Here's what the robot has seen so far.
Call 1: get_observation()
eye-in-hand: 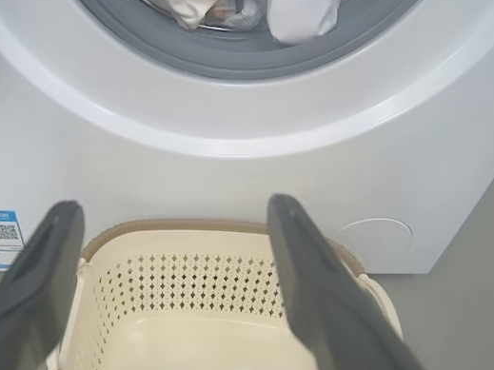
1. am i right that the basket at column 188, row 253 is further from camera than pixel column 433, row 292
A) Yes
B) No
B
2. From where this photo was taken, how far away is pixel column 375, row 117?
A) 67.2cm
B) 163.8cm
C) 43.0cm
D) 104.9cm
C
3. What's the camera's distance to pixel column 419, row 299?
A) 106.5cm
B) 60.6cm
B
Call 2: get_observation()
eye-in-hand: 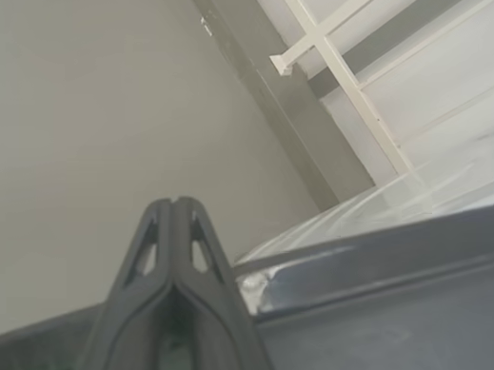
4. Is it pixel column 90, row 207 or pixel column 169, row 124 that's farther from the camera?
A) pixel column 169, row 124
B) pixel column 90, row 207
A
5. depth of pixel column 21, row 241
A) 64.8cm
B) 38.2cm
A
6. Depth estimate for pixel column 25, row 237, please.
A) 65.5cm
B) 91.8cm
A
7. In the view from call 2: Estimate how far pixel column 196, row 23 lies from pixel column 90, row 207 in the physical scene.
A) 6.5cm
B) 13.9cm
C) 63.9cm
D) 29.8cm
C
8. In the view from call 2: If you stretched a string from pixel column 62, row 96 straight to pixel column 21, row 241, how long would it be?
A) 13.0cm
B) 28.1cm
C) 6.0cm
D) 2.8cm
B
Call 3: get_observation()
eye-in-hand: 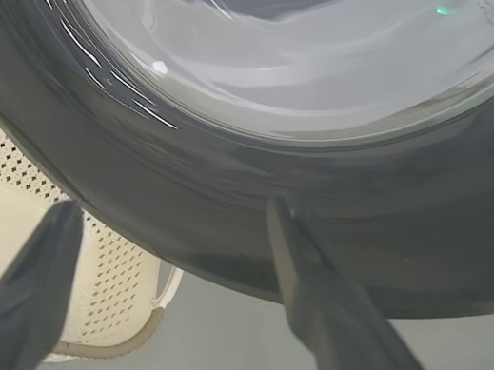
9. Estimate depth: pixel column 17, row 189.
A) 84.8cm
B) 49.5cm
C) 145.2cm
B
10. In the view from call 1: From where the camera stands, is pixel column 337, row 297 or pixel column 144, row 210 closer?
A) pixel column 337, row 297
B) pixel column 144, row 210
A
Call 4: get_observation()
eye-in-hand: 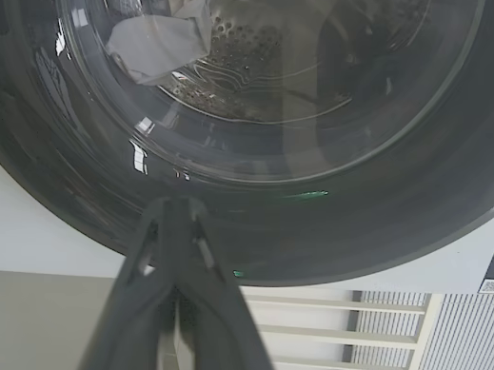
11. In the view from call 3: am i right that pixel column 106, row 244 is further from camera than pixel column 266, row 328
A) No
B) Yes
A
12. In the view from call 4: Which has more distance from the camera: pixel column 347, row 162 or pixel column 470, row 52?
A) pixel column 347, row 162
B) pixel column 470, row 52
A
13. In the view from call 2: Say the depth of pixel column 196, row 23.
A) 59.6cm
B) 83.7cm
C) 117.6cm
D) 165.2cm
C
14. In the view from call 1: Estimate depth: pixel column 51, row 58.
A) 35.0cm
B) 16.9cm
A
